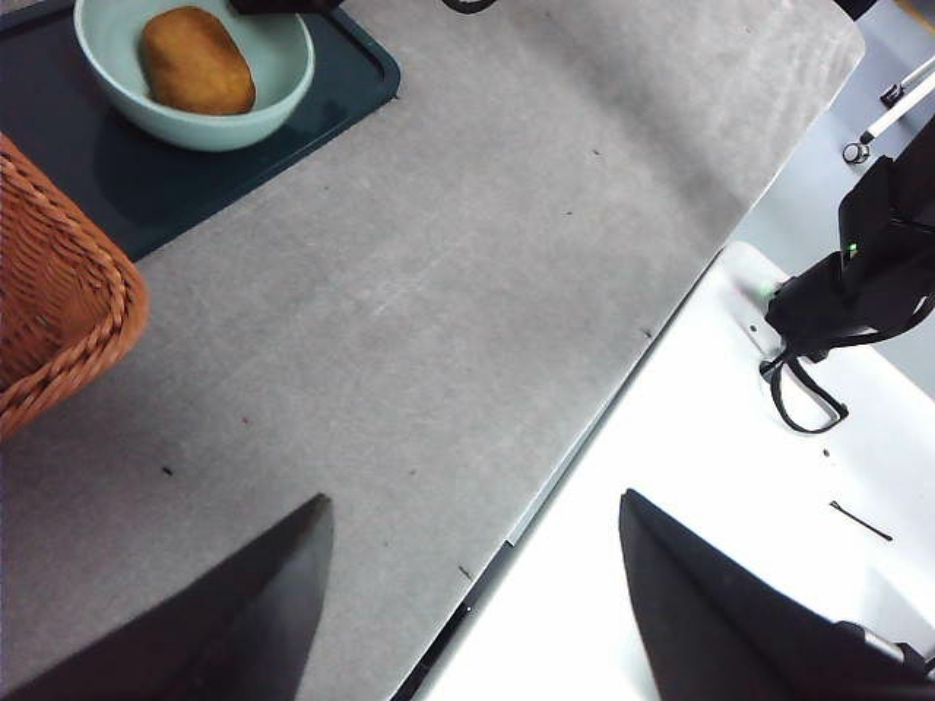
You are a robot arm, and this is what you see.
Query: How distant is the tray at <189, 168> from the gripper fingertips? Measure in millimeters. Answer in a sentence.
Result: Distance from the claw tips to the tray at <189, 168> is estimated at 347 mm.
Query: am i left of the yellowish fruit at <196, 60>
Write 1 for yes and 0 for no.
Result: 0
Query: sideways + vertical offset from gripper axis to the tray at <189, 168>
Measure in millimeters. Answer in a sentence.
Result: To center the tray at <189, 168> on the tool axis, the gripper moves 171 mm left and 35 mm up.
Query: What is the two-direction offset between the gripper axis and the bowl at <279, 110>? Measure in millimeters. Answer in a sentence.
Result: In gripper coordinates, pointing the fingers straight at the bowl at <279, 110> calls for a shift of 110 mm left and 67 mm up.
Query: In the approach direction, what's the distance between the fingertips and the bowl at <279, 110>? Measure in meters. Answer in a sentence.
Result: The axial distance from the jaws to the bowl at <279, 110> is 0.285 m.
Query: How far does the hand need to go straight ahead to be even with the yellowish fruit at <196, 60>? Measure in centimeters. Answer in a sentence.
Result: Projected onto the approach axis, the distance from the fingertips to the yellowish fruit at <196, 60> comes to 29.6 cm.
